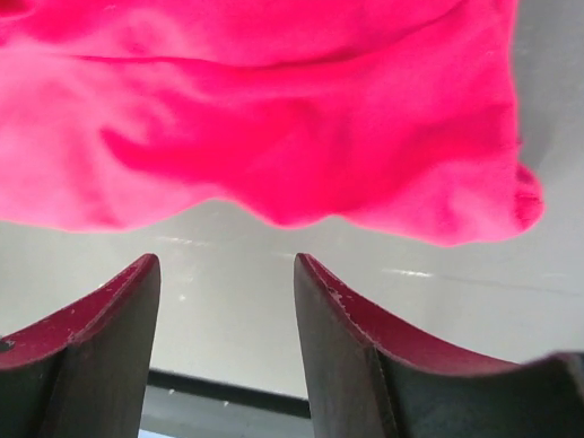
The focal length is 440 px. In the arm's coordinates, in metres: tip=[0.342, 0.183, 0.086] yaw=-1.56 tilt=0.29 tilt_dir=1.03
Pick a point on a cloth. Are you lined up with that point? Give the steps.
Cloth: pixel (80, 78)
Spot straight below the gripper: (257, 173)
Gap right in the picture: about -0.079 m
Gap up in the picture: about 0.029 m
Picture right, in the arm's axes = (cos(yaw), sin(yaw)) = (cos(-1.56), sin(-1.56)) = (0.011, -1.000)
Picture up, in the arm's axes = (-sin(yaw), cos(yaw)) = (1.000, 0.011)
Move = gap right * picture right + gap up * picture up = -0.079 * (0.011, -1.000) + 0.029 * (1.000, 0.011) = (0.028, 0.079) m
Target = tip + move = (0.342, 0.183) + (0.028, 0.079) = (0.370, 0.262) m
Length of the move = sqrt(0.028^2 + 0.079^2) = 0.084 m
Lined up (within 0.02 m)? 0.084 >= 0.02, so no
